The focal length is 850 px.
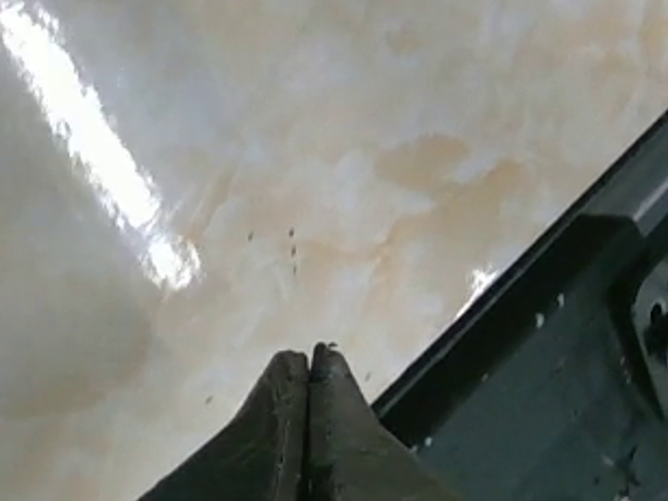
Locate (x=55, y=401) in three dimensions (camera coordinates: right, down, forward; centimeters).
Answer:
(-5.4, 2.9, 16.1)

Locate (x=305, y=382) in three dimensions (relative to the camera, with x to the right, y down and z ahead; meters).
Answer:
(-0.004, 0.020, 0.132)

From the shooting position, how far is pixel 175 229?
17.1 centimetres

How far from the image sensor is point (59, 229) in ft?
0.513

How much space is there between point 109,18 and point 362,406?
8.8 cm

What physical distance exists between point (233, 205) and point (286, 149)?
0.017m

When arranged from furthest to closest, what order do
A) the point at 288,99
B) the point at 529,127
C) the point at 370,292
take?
the point at 529,127
the point at 370,292
the point at 288,99

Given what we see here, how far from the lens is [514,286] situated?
0.806 feet

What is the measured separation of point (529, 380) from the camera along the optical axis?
0.807ft

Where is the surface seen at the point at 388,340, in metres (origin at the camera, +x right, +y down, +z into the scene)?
(0.013, 0.023, 0.213)

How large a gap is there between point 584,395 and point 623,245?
4.8 centimetres

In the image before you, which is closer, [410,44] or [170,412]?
[170,412]

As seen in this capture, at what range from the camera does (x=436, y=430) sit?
227 millimetres

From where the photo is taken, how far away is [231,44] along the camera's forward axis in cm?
17.3

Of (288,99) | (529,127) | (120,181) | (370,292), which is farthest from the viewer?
(529,127)

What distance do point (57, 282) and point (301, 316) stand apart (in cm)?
5.8

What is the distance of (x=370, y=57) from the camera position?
7.67 inches

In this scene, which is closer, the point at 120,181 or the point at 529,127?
the point at 120,181

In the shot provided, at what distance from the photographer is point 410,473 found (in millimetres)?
93

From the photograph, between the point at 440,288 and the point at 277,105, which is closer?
the point at 277,105

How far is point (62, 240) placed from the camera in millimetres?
157

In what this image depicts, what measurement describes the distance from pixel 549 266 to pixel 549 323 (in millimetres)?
17

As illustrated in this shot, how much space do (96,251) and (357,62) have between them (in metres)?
0.073
